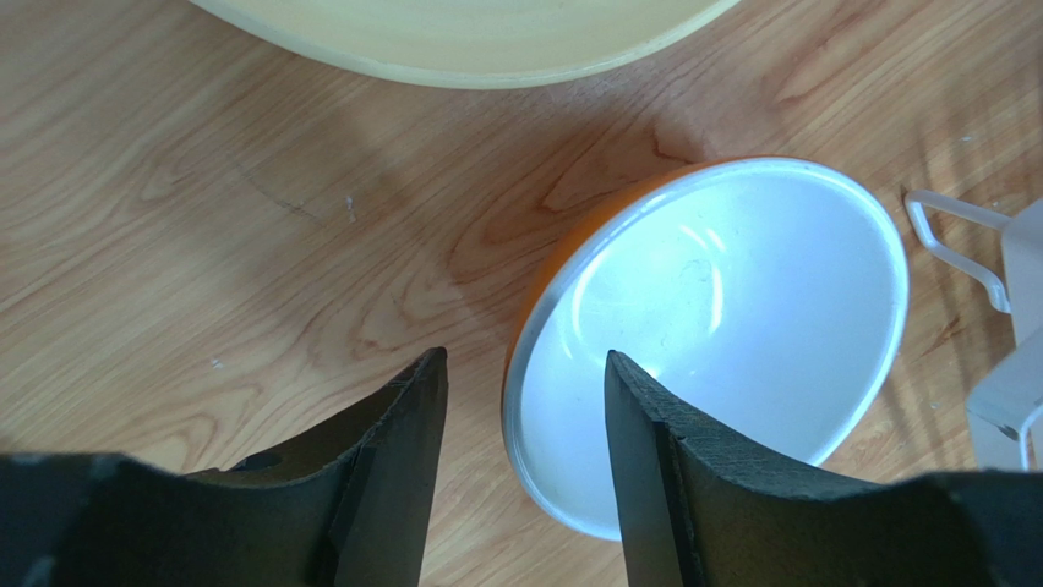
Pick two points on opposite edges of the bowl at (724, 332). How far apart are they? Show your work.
Actual size ≈ 11.1 cm
Edges: (502, 410), (905, 255)
Apparent size = √((905 - 502)² + (410 - 255)²) = 432 px
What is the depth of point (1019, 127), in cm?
20.2
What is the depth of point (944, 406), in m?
0.271
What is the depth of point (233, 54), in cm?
12.7
